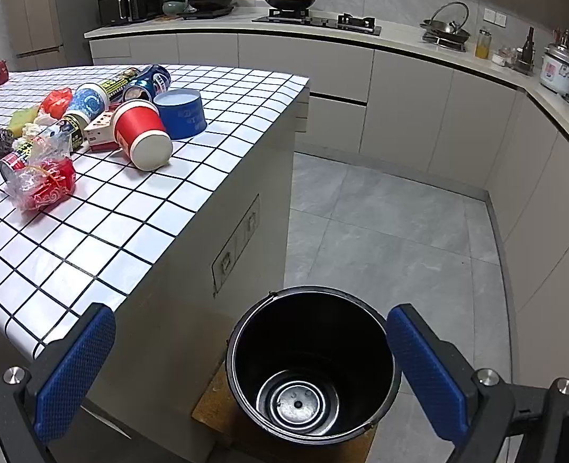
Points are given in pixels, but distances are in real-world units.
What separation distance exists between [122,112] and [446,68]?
5.195 feet

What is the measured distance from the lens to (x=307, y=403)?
0.57 metres

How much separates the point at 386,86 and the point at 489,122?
0.61 metres

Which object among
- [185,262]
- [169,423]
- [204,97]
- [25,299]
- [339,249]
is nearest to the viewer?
[25,299]

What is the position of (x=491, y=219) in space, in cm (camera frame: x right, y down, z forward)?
(119.2, -4.9, 159.7)

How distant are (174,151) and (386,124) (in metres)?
1.56

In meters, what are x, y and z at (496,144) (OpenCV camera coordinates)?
(1.196, -0.456, 1.499)

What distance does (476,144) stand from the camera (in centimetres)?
155.9

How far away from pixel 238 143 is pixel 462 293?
4.259 feet

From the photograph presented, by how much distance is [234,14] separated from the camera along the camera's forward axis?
71.26 inches

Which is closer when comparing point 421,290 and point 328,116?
point 421,290

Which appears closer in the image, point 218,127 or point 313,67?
point 218,127

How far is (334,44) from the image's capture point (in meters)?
1.47

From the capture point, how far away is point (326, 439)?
325mm

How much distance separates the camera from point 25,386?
0.06m

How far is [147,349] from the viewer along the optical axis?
31.9cm

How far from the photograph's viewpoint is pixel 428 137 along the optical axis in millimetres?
1648
